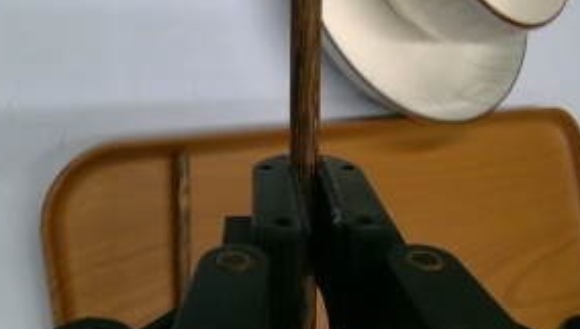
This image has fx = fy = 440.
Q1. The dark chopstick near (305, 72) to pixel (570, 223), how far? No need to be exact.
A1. 34 cm.

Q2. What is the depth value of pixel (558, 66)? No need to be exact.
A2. 37 cm.

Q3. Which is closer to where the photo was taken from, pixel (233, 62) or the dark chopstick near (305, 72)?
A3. The dark chopstick near (305, 72).

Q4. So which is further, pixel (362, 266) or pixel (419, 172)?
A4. Pixel (419, 172).

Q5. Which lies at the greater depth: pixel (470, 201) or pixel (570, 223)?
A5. Pixel (570, 223).

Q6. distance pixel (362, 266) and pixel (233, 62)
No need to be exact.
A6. 17 cm.

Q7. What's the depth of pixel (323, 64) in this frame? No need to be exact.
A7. 25 cm.

